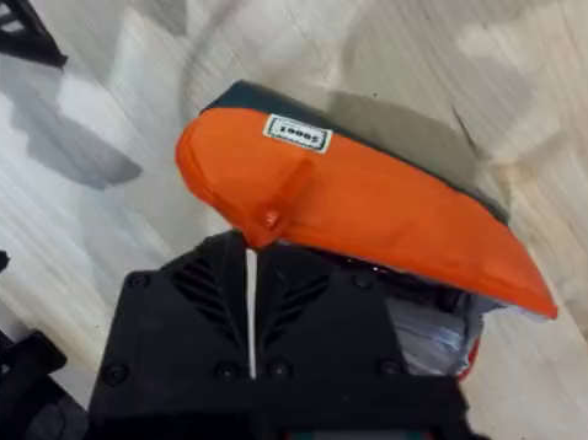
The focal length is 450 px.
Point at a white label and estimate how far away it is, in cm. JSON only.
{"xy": [287, 129], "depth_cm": 25.4}
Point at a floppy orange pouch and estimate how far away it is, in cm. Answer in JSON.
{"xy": [300, 183], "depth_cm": 23.1}
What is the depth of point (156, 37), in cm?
29.0
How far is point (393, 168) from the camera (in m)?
0.249
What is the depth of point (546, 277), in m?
0.311
